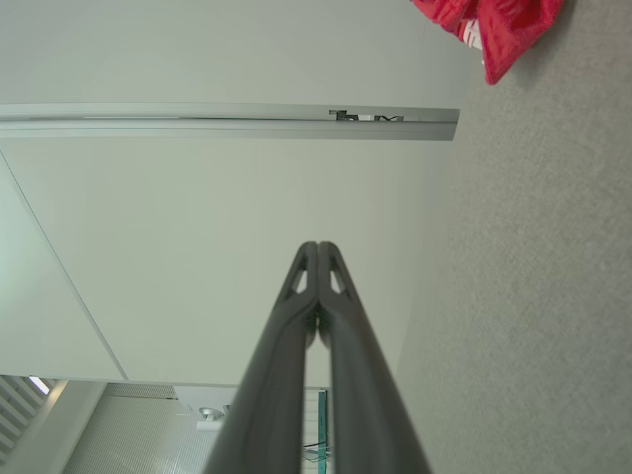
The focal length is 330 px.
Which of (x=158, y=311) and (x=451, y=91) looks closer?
(x=451, y=91)

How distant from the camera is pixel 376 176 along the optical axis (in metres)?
0.72

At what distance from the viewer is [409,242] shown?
823 millimetres

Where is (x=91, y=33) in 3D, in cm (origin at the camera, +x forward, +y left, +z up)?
(58.1, 41.2, 37.4)

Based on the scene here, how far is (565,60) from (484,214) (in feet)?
0.41

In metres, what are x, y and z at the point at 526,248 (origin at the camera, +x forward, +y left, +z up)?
(0.215, -0.143, -0.008)

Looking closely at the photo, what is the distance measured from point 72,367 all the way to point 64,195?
791mm

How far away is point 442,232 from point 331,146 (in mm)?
369

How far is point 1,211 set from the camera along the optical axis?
0.82 meters

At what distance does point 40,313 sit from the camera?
1036 millimetres

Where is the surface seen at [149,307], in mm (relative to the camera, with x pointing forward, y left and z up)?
(1014, 517, -218)

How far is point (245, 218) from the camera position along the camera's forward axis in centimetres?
80.1

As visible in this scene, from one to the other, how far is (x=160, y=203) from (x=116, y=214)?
0.13 meters

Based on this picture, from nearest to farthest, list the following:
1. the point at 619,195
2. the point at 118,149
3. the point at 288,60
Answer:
the point at 619,195
the point at 288,60
the point at 118,149

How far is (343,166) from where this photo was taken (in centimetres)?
70.9

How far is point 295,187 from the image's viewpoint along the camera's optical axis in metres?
0.74

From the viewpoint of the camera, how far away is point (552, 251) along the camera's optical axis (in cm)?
19.1

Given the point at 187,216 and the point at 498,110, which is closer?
the point at 498,110

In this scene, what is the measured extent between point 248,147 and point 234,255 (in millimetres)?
311

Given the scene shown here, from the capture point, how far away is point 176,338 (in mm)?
1097

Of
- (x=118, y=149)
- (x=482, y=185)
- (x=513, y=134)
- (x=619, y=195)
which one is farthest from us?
(x=118, y=149)

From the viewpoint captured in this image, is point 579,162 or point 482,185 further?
point 482,185

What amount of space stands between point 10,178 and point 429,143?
3.191ft
